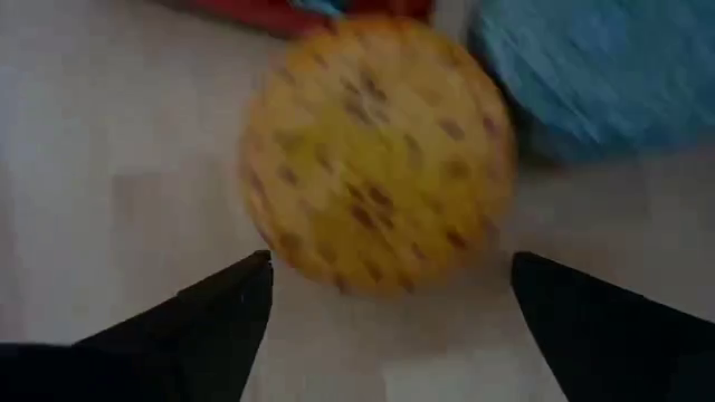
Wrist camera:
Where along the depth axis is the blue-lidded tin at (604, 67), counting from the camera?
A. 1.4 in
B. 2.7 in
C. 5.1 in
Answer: B. 2.7 in
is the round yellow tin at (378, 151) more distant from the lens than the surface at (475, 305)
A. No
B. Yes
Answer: A. No
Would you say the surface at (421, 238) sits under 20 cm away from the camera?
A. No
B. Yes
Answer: B. Yes
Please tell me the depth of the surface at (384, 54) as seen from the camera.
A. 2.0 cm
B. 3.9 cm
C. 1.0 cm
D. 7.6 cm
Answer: D. 7.6 cm
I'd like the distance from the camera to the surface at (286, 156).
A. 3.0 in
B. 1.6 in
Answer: A. 3.0 in
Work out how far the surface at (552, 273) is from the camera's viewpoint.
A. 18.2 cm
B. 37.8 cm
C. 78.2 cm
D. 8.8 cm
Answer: D. 8.8 cm
